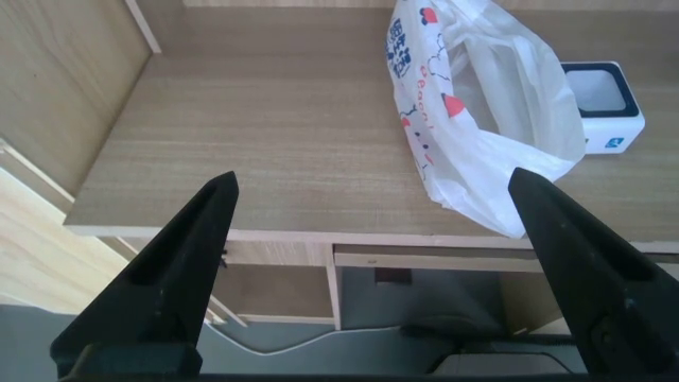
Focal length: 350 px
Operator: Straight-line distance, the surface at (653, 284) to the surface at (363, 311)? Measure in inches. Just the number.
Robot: 38.3
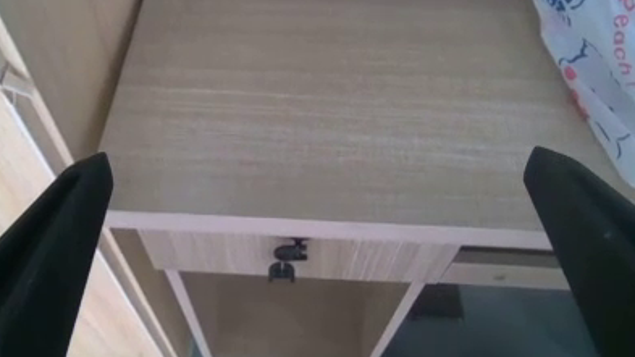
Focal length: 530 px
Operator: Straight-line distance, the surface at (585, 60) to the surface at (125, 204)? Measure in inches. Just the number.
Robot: 15.5
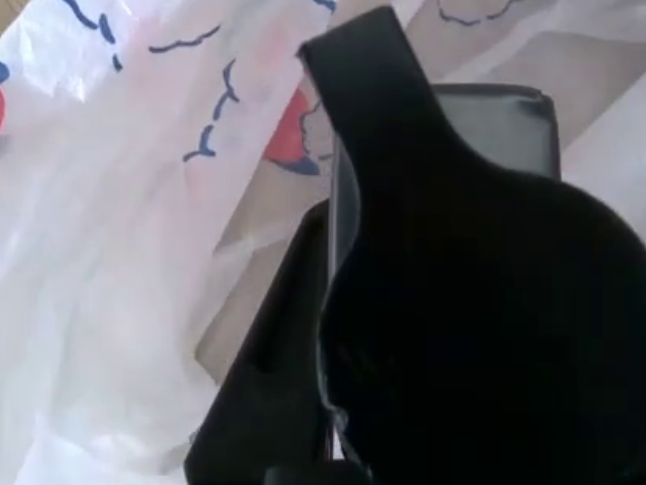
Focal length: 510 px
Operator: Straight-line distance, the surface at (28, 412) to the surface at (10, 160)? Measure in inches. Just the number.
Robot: 3.3
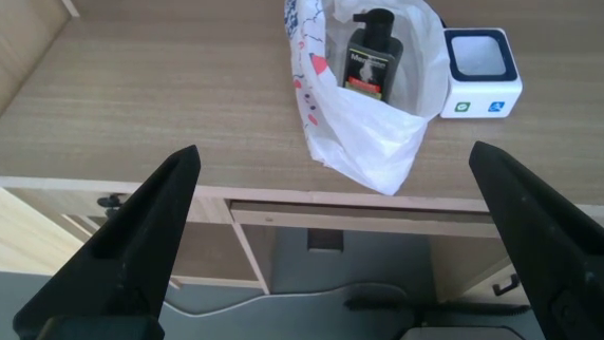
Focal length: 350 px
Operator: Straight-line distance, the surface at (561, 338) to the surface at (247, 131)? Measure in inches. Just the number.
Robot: 15.7
